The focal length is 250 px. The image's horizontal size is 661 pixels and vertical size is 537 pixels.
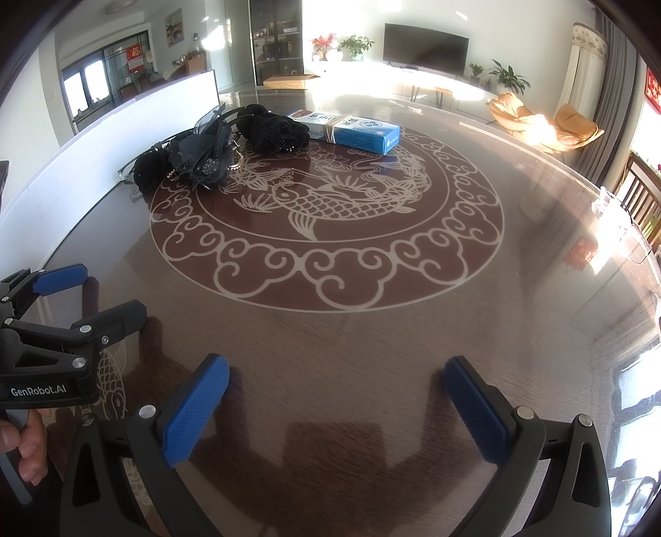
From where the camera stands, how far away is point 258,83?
8.640 ft

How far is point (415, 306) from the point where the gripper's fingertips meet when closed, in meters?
0.05

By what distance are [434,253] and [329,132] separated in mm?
181

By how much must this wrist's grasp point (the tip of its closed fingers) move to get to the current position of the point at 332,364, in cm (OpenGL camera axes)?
(-0.2, -0.2, 1.4)

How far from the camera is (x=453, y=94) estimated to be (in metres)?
1.80

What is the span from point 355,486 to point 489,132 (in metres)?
0.53

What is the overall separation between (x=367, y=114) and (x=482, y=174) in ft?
0.70

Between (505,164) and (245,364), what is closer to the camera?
(245,364)

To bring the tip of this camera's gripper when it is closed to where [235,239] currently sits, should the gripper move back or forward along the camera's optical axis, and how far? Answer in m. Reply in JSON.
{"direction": "forward", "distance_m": 0.036}

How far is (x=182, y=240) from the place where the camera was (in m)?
0.17

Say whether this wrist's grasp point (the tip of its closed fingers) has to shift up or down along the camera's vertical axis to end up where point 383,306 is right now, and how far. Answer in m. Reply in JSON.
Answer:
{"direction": "up", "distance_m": 0.024}

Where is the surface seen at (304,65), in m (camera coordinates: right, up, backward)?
(-0.365, 2.656, -2.240)

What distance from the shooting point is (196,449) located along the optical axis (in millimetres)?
87

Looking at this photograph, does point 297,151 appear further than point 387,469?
Yes

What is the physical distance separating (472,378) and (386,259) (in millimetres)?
90

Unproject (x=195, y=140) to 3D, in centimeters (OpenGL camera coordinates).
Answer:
(-11.8, 12.1, -16.8)

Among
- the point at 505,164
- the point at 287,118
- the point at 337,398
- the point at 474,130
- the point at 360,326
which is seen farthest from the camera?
the point at 474,130

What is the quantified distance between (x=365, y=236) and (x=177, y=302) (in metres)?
0.13

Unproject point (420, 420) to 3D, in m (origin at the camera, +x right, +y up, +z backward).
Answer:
(0.039, -0.062, -0.099)

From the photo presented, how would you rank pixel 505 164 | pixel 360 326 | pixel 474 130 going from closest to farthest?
pixel 360 326
pixel 505 164
pixel 474 130

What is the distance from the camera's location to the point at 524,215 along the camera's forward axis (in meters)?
0.19

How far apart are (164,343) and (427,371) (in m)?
0.14

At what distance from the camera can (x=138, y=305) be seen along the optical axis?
116 mm

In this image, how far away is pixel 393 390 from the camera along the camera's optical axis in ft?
0.35

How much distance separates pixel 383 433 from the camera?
0.10 metres

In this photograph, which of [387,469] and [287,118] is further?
[287,118]

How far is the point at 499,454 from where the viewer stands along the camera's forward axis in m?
0.05
